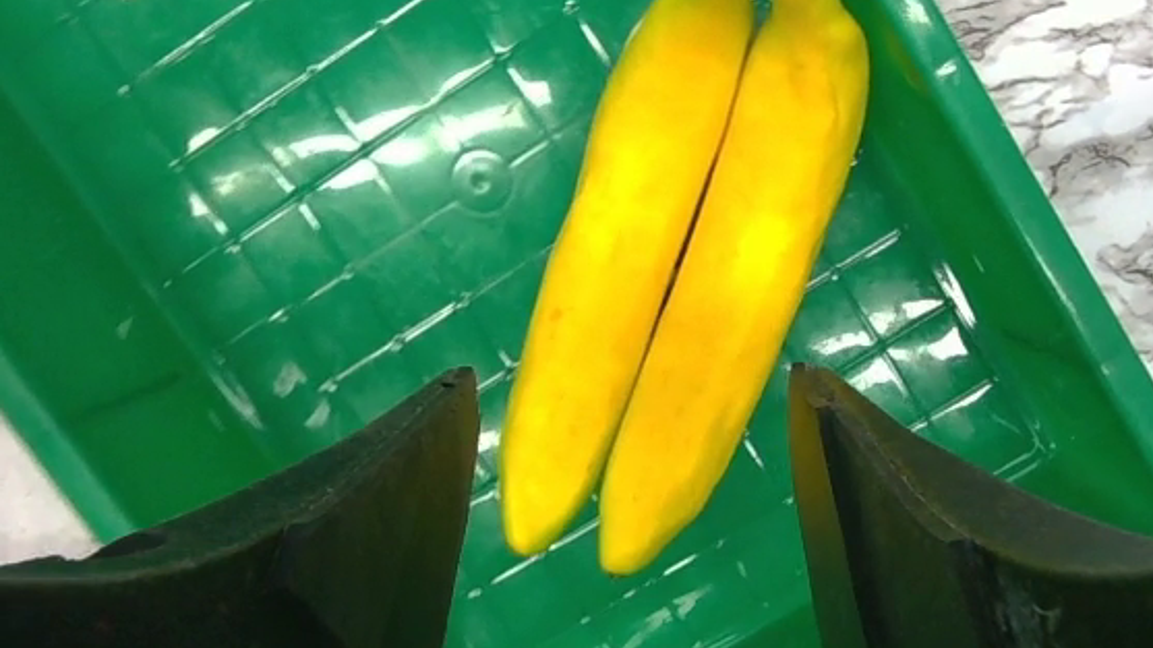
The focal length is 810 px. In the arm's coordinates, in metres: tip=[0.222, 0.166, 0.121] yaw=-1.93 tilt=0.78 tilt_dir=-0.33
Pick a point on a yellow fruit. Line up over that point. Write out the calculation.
Yellow fruit: pixel (797, 114)
Spot straight below the gripper: (657, 334)
Error right in the picture: about 0.036 m
Error up in the picture: about 0.055 m
Picture right, in the arm's axes = (cos(yaw), sin(yaw)) = (cos(-1.93), sin(-1.93)) = (-0.352, -0.936)
Picture up, in the arm's axes = (-sin(yaw), cos(yaw)) = (0.936, -0.352)
Move = error right * picture right + error up * picture up = 0.036 * (-0.352, -0.936) + 0.055 * (0.936, -0.352) = (0.039, -0.053) m
Goal = tip + move = (0.222, 0.166) + (0.039, -0.053) = (0.261, 0.113) m
Distance to move = sqrt(0.039^2 + (-0.053)^2) = 0.066 m
Lined up to begin with (within 0.02 m)? 0.066 >= 0.02, so no
